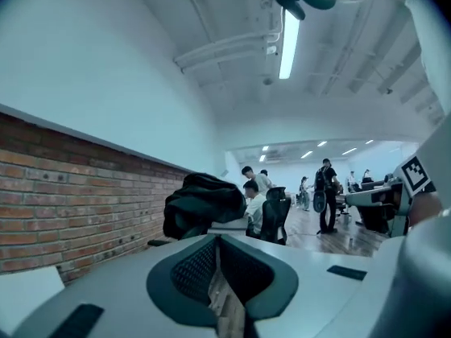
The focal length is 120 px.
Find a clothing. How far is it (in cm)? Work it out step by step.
Position in the image: (202, 204)
Edges: (164, 218), (237, 186)
Span in pixels = sqrt((237 - 164)^2 + (218 - 186)^2) = 80 px
True span: about 32.1 cm
Distance from the camera = focal length * true span / span in pixels = 120 * 32.1 / 80 = 48.1 cm
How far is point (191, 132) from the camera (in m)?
1.611
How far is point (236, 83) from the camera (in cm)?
205.1
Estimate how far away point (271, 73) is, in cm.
162.8
